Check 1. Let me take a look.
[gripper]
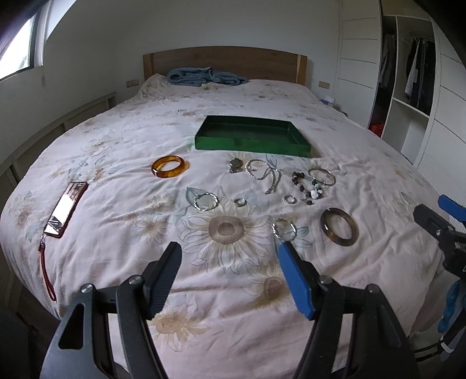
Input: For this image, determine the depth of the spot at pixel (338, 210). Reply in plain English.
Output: In this image, the depth of the spot at pixel (338, 210) is roughly 29.1 centimetres.
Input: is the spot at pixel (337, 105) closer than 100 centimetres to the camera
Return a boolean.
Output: false
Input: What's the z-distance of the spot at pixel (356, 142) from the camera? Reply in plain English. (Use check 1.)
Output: The spot at pixel (356, 142) is at a depth of 58.3 centimetres.
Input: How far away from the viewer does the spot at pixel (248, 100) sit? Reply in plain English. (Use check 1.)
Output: The z-distance from the camera to the spot at pixel (248, 100) is 103.7 centimetres.
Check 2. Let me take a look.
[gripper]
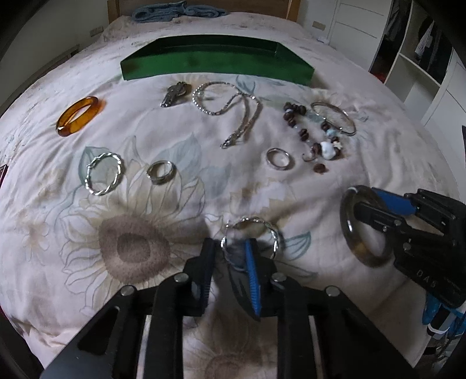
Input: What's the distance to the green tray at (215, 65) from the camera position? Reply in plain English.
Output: From the viewpoint of this photo, the green tray at (215, 65) is 20.5 centimetres away.
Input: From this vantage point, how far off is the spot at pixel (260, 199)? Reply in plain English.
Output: From where the picture was taken, the spot at pixel (260, 199) is about 11.7 centimetres away.
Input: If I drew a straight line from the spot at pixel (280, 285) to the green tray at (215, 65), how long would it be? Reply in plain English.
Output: The distance of the spot at pixel (280, 285) from the green tray at (215, 65) is about 26.6 centimetres.
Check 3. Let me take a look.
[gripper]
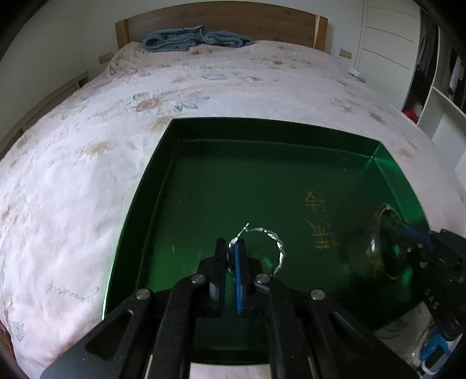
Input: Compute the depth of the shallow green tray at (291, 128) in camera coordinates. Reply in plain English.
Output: Measured from the camera, the shallow green tray at (291, 128) is 19.6 centimetres away.
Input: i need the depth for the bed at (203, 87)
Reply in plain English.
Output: In camera coordinates, the bed at (203, 87) has a depth of 36.3 centimetres.
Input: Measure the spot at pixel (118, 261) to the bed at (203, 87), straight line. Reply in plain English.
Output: The distance separating the spot at pixel (118, 261) and the bed at (203, 87) is roughly 40.3 centimetres.
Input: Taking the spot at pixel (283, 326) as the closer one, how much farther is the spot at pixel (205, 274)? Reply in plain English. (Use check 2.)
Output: Behind the spot at pixel (283, 326), at a greater camera distance, sits the spot at pixel (205, 274), by 2.8 centimetres.
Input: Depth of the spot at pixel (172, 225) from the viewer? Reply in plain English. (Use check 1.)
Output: From the lens, the spot at pixel (172, 225) is about 26.2 centimetres away.
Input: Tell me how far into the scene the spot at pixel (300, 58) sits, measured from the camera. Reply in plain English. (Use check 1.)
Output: The photo places the spot at pixel (300, 58) at a depth of 149.0 centimetres.
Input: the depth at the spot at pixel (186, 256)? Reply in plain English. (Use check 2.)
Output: The spot at pixel (186, 256) appears at a camera distance of 9.5 centimetres.
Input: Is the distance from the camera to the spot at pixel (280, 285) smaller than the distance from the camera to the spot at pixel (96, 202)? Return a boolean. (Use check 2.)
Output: true
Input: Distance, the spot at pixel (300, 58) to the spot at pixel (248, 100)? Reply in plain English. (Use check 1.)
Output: The spot at pixel (248, 100) lies at a distance from the spot at pixel (300, 58) of about 126.4 centimetres.
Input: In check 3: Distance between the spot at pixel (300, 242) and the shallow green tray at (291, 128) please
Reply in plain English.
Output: From the spot at pixel (300, 242) to the shallow green tray at (291, 128) it is 13.5 centimetres.
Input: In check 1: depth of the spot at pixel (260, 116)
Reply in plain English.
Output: The spot at pixel (260, 116) sits 69.6 centimetres from the camera.
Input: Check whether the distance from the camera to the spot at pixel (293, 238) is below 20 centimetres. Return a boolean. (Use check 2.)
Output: true
